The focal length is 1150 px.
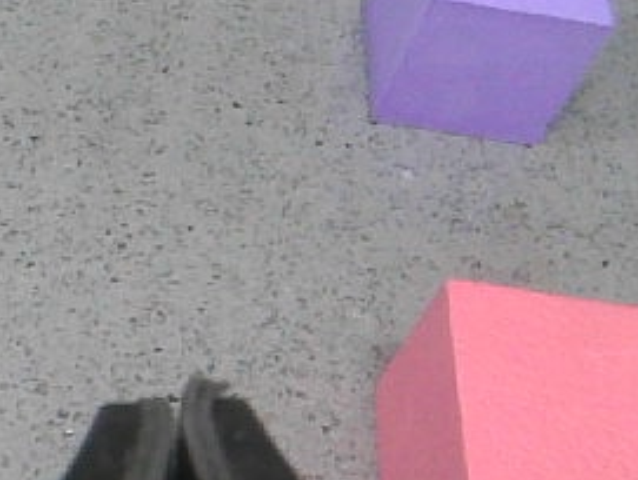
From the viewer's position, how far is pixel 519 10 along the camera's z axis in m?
0.38

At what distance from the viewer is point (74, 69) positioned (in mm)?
391

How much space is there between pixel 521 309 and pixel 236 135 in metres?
0.13

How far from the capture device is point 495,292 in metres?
0.31

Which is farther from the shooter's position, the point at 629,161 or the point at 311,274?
the point at 629,161

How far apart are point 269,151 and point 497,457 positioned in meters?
0.15

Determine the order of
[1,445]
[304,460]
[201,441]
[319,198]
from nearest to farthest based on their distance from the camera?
[201,441] → [1,445] → [304,460] → [319,198]

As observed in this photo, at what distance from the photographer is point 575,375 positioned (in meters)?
0.30

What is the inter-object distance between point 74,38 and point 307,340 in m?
0.14

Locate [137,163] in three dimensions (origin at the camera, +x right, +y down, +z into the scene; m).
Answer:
(-0.059, -0.025, 0.374)

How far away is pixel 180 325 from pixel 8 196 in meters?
0.07

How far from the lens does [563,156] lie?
16.91 inches

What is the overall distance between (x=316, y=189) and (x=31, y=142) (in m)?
0.10

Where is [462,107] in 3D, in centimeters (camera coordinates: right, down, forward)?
(4.9, -4.6, 40.9)

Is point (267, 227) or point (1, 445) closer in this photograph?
point (1, 445)

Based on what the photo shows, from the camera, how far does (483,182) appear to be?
411 mm

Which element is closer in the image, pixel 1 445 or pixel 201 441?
pixel 201 441

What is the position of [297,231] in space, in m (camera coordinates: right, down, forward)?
(-0.007, -0.003, 0.375)

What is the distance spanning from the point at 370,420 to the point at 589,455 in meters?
0.07

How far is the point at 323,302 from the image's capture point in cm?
36.1

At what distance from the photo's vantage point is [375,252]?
37.9 centimetres

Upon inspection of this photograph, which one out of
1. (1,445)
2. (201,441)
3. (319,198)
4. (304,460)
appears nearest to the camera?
(201,441)

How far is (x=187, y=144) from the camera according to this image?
0.39 m
